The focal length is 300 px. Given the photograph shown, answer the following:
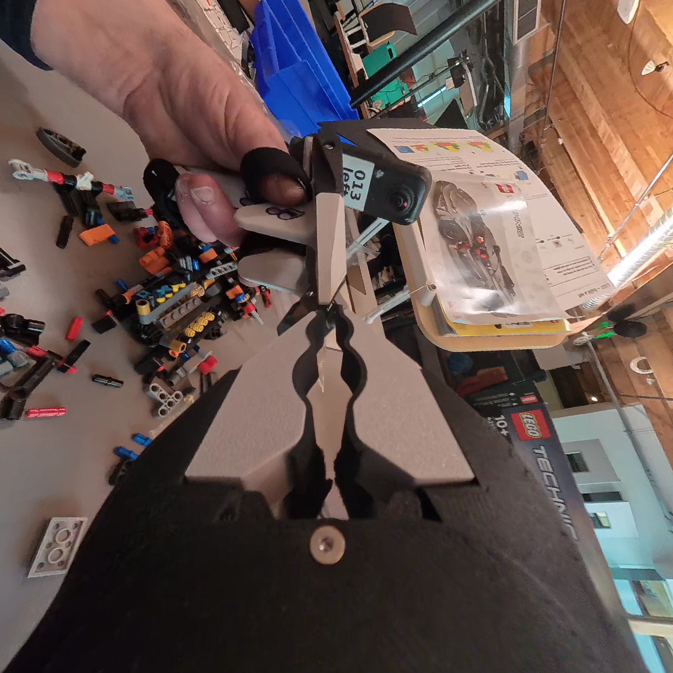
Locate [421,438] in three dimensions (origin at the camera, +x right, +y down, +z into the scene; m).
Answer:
(0.021, 0.025, 0.073)

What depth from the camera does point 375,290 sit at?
2.36 meters

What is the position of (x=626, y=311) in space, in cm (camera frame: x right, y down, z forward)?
(412.1, -34.6, 430.5)

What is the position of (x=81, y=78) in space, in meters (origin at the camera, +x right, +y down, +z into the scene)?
(-0.153, -0.155, 0.177)

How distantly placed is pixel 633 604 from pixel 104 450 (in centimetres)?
754.1

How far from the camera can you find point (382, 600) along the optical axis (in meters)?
0.04

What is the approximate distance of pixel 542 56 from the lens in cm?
505.8

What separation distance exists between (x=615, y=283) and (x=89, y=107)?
5348 mm

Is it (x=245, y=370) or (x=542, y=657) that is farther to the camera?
(x=245, y=370)

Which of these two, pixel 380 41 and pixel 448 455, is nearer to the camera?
pixel 448 455

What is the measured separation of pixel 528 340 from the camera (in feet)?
1.33

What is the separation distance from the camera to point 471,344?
380mm

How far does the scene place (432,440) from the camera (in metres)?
0.07

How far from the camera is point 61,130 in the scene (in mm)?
213

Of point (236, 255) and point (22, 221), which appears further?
point (236, 255)

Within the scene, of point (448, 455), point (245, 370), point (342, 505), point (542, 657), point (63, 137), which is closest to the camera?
point (542, 657)

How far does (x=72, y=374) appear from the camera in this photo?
175mm

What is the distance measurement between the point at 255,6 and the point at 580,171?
6.32 m

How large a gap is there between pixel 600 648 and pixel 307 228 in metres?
0.16

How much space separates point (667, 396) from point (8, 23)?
712.5cm

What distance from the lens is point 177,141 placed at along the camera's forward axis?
0.635 feet

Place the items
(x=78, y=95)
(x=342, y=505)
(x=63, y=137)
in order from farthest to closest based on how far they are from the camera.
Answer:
(x=342, y=505), (x=78, y=95), (x=63, y=137)

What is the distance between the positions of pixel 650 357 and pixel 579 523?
6.59 meters
